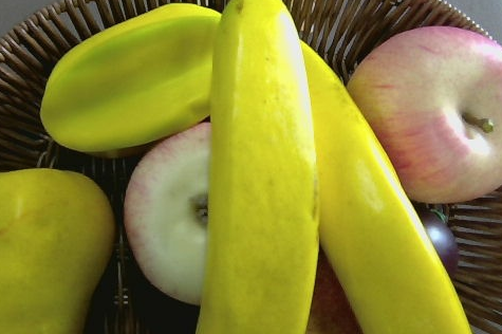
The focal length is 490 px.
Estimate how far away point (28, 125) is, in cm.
25.7
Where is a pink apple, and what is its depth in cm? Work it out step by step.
Position in the image: (441, 93)
Edges: (407, 32), (496, 188)
Size in pixels = √((496 - 407)² + (188 - 32)²) = 180 px
Actual size ≈ 7.8 cm
Distance = focal length × actual size / size in pixels = 490 × 7.8 / 180 = 21.2 cm
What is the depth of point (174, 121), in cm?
21.0
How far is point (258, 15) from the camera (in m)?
0.19
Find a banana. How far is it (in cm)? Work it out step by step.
Position in the image: (262, 219)
Edges: (211, 174), (315, 184)
Size in pixels = √((315 - 211)² + (184 - 174)²) = 104 px
Actual size ≈ 3.6 cm
Distance = focal length × actual size / size in pixels = 490 × 3.6 / 104 = 17.0 cm
